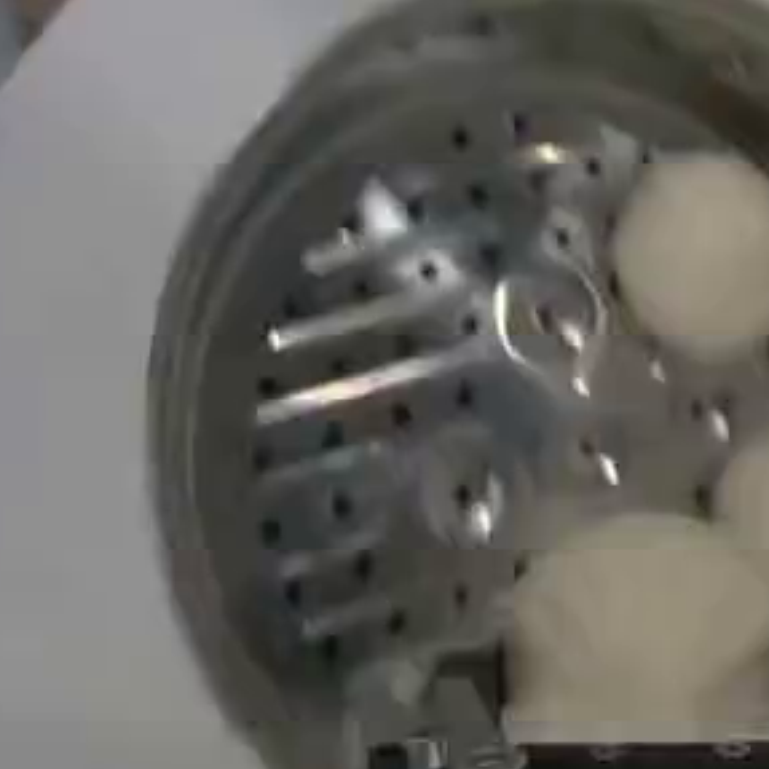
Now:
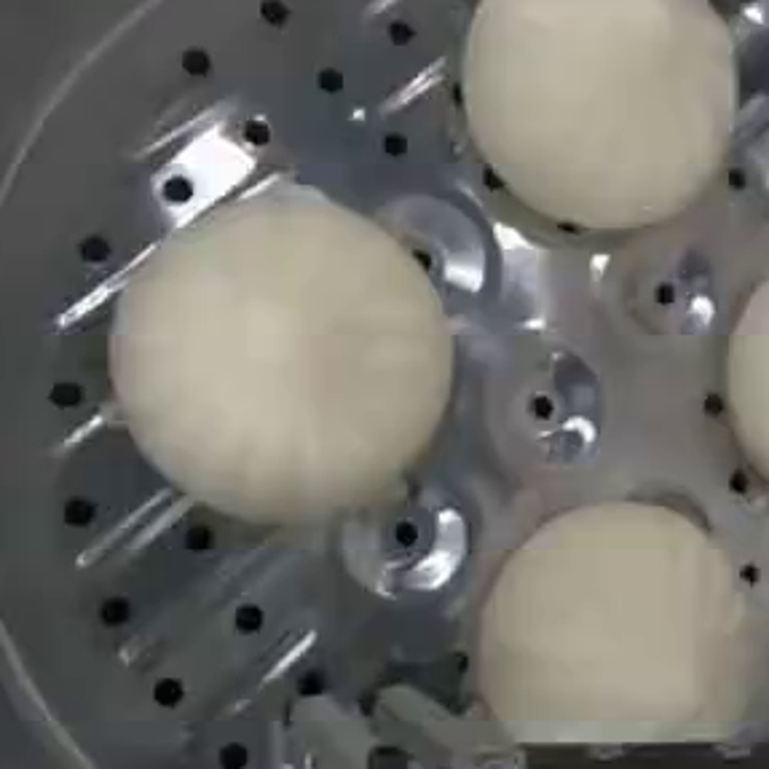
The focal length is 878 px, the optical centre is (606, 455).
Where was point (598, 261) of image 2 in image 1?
[657, 371]
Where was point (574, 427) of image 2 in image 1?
[605, 469]
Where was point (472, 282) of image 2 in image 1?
[577, 343]
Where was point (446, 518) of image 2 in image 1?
[494, 488]
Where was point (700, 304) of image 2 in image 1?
[720, 424]
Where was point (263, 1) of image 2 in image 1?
[517, 118]
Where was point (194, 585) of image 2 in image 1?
[317, 467]
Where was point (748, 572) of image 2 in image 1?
hidden
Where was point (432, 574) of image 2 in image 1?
[470, 529]
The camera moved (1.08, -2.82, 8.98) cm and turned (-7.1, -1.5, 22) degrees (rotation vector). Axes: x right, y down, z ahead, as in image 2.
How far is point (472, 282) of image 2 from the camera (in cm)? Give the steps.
In image 1: (577, 343)
Lens distortion: small
Corrected for the turn = (577, 343) rotated by (7.1, 1.5, -22) degrees = (537, 248)
Shift in x = 537 - 472 = 65 px
Pixels from centre = 537 - 606 = -69 px
Depth = (focal length * move right - pixels from centre * move ahead) / shift = (878 * 1.08 - (-69) * 8.98) / 65 = (948.24 - (-619.62)) / 65 = 1567.86 / 65 = 24.1 cm
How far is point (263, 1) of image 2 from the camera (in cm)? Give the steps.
In image 1: (517, 118)
Lens distortion: small
Corrected for the turn = (517, 118) rotated by (7.1, 1.5, -22) degrees = (389, 49)
Shift in x = 389 - 263 = 126 px
Pixels from centre = 389 - 606 = -217 px
Depth = (focal length * move right - pixels from centre * move ahead) / shift = (878 * 1.08 - (-217) * 8.98) / 126 = (948.24 - (-1948.66)) / 126 = 2896.9 / 126 = 23.0 cm
